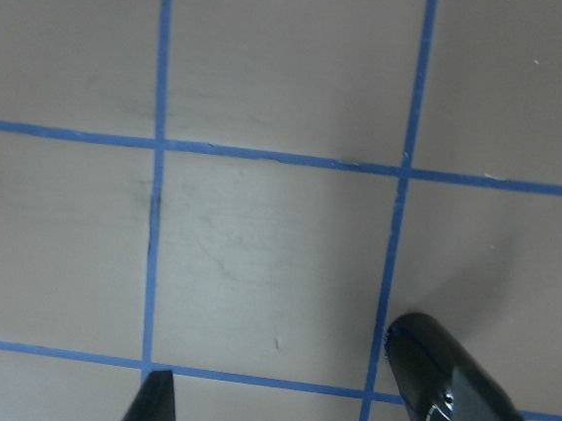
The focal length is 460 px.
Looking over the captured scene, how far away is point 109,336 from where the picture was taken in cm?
49.4

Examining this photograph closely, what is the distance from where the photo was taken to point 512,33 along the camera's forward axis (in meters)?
0.427

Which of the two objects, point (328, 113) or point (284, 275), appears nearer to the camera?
point (328, 113)

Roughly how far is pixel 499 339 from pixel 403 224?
0.161 metres

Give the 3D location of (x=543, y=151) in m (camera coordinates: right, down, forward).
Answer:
(0.255, -0.057, 0.444)

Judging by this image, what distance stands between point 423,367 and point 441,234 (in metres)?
0.137

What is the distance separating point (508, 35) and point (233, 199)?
0.998 ft

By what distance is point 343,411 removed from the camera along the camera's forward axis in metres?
0.498

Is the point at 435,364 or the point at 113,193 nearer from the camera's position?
the point at 435,364

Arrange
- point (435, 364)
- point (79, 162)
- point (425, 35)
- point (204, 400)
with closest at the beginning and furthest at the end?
1. point (435, 364)
2. point (425, 35)
3. point (79, 162)
4. point (204, 400)

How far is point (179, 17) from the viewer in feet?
1.432

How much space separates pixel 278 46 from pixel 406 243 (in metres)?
0.232

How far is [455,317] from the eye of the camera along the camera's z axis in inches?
18.71

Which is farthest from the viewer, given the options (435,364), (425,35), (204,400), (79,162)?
(204,400)

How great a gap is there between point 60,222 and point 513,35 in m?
0.483

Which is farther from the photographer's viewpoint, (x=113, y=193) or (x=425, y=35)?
(x=113, y=193)

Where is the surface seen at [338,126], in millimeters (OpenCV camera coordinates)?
(56, -82, 448)

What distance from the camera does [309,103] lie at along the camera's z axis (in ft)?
1.460

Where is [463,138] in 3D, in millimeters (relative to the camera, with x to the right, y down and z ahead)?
(177, -70, 445)

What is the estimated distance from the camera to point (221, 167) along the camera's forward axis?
18.07 inches

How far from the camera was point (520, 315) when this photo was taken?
1.548 ft

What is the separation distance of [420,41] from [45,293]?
0.462 meters

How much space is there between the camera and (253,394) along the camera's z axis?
499mm
